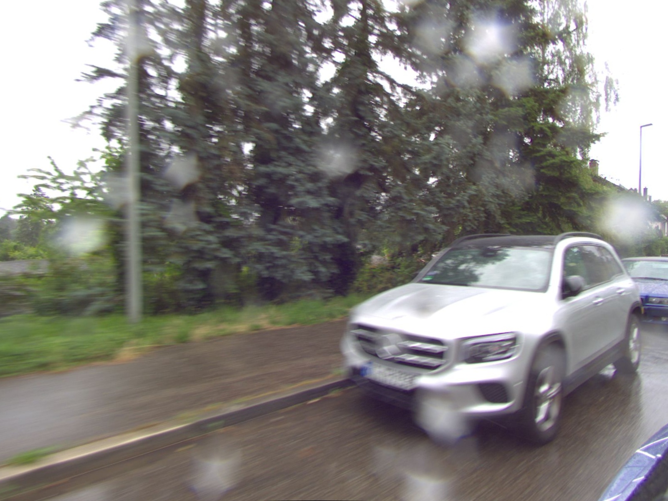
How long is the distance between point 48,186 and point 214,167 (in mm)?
10505

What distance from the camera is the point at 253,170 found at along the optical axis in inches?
331

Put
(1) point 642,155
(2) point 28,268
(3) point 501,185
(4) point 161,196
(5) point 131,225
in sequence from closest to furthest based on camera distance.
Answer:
(5) point 131,225, (4) point 161,196, (2) point 28,268, (3) point 501,185, (1) point 642,155

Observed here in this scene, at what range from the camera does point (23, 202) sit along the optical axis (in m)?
13.6

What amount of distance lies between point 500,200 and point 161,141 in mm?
9620

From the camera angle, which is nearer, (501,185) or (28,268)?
(28,268)

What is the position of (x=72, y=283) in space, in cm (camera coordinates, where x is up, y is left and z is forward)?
(-67, 548, 850)

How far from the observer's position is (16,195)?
43.7 feet

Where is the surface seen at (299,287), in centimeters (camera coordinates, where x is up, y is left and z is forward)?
(-75, 72, 864)

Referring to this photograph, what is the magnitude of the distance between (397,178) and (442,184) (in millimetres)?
2999

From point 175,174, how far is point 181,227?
3.93 feet

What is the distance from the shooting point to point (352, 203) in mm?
10142

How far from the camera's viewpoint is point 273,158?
877cm

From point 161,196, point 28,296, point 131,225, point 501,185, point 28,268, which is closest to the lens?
point 131,225

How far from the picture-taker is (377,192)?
10.8 meters

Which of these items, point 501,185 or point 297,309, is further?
point 501,185

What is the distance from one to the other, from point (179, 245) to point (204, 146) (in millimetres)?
1924

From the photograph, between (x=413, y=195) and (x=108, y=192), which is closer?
(x=108, y=192)

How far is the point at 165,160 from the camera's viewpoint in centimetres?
863

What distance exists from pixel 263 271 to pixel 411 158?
414cm

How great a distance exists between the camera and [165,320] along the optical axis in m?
9.70

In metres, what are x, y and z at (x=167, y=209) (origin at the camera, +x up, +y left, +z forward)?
(0.70, 2.94, 7.19)

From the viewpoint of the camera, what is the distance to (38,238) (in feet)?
44.7
